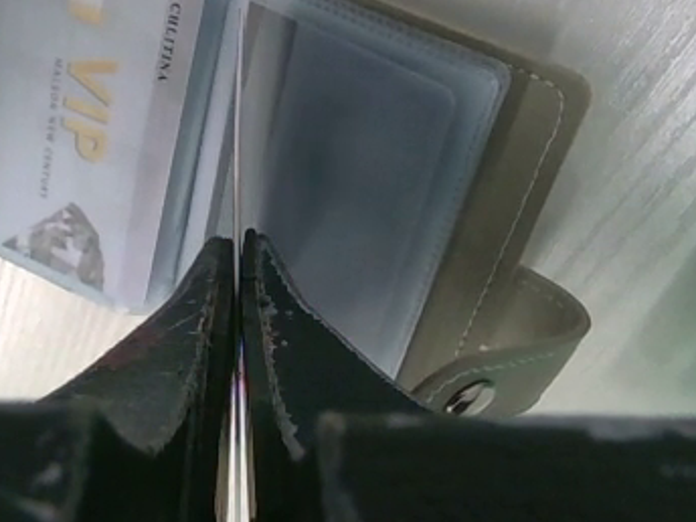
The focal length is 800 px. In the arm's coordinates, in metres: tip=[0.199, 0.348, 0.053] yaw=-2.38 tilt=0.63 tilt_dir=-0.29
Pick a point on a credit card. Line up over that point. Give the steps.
Credit card: pixel (83, 35)
Going straight down, the gripper lands at: (287, 194)
Gap right in the image ≈ -0.047 m
Gap up in the image ≈ 0.032 m
Image right, in the arm's axes = (cos(yaw), sin(yaw)) = (cos(-2.38), sin(-2.38)) = (-0.724, -0.690)
Image up, in the arm's axes = (-sin(yaw), cos(yaw)) = (0.690, -0.724)
Move = gap right × image right + gap up × image up = -0.047 × (-0.724, -0.690) + 0.032 × (0.690, -0.724) = (0.056, 0.009) m
New position = tip + move = (0.199, 0.348) + (0.056, 0.009) = (0.255, 0.357) m
Distance to move = √(0.056² + 0.009²) = 0.057 m
Already lined up (within 0.02 m)? 0.057 ≥ 0.02, so no
